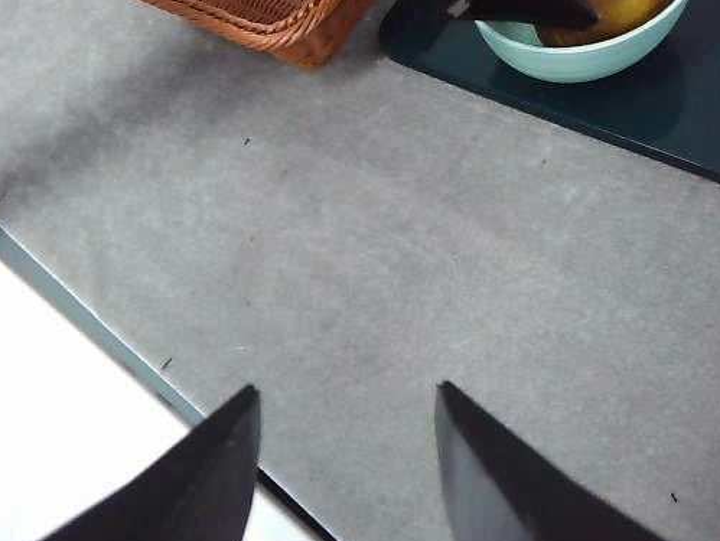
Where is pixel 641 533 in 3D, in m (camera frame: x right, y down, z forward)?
(0.032, 0.030, 0.076)

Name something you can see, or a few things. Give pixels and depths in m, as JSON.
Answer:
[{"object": "pale floor", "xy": [3, 383], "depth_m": 0.424}]

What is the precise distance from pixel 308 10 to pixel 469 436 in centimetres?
34.3

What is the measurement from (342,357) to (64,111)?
12.99 inches

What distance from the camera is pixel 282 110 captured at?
1.458 ft

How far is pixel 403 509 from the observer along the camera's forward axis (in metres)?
0.317

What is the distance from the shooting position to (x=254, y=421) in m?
0.114

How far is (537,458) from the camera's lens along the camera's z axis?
3.68 inches

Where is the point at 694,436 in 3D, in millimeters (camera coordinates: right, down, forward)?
(146, 72, 291)

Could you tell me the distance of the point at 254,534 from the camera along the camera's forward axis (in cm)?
33.5

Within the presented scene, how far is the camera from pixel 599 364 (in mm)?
315

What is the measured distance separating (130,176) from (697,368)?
376 mm

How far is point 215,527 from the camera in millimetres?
94

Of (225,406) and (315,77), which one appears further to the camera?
(315,77)

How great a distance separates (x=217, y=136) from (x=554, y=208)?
0.237 m

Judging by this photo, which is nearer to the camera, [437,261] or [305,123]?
[437,261]

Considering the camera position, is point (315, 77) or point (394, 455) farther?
point (315, 77)

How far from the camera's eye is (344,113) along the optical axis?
16.79 inches
